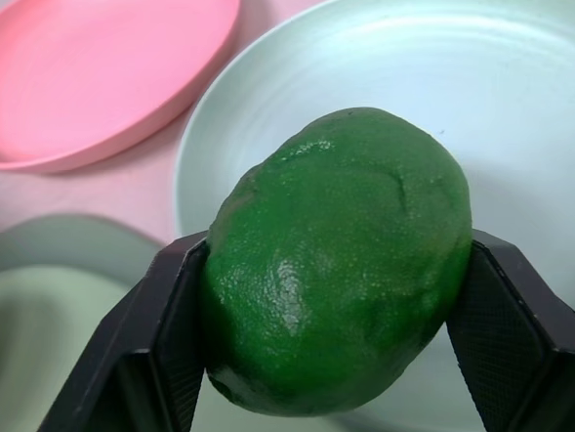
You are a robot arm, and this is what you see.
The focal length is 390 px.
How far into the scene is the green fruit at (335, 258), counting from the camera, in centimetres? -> 6.6
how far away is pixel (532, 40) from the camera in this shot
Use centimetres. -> 17.1
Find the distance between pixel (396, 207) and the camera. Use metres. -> 0.071
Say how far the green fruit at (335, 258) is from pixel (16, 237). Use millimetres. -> 197
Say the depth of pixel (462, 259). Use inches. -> 3.1
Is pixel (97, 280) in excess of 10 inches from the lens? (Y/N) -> N
